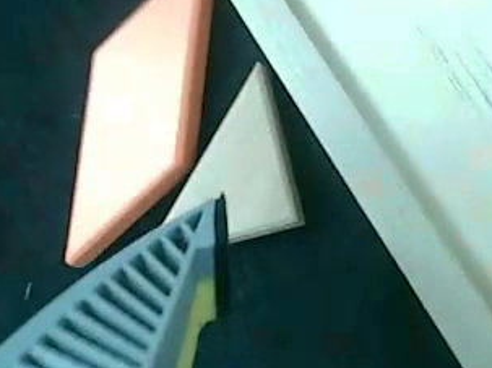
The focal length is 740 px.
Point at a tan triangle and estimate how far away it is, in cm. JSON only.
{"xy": [244, 162], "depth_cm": 15.0}
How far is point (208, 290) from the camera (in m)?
0.113
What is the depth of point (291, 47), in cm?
15.4
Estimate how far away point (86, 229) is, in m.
0.159
